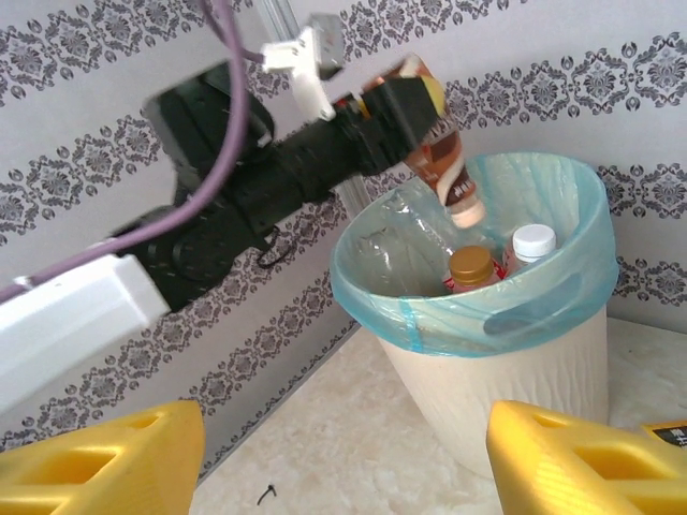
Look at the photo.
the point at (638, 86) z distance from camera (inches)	17
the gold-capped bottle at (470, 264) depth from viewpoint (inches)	15
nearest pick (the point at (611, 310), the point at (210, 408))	point at (611, 310)
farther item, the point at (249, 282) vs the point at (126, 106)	point at (249, 282)
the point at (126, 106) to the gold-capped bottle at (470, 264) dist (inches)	20
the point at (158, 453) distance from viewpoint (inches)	3
